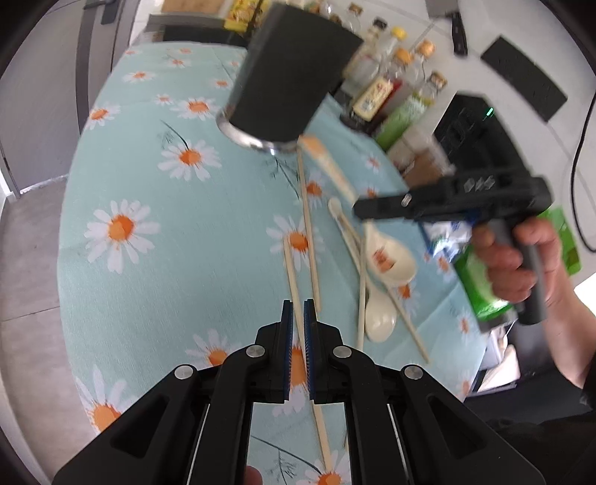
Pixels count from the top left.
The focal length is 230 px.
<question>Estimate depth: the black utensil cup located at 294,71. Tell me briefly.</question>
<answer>The distance from the camera to the black utensil cup located at 294,71 is 6.6 in.</answer>
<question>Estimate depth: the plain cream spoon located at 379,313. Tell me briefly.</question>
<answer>The distance from the camera to the plain cream spoon located at 379,313 is 7.6 in.</answer>
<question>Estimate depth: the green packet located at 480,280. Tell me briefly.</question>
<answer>The distance from the camera to the green packet located at 480,280 is 11.6 in.</answer>
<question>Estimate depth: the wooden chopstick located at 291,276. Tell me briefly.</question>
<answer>The distance from the camera to the wooden chopstick located at 291,276 is 7.2 in.</answer>
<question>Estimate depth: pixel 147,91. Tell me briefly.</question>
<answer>The distance from the camera to pixel 147,91 is 8.3 in.</answer>
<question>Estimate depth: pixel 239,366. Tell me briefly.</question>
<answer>The distance from the camera to pixel 239,366 is 2.8 in.</answer>
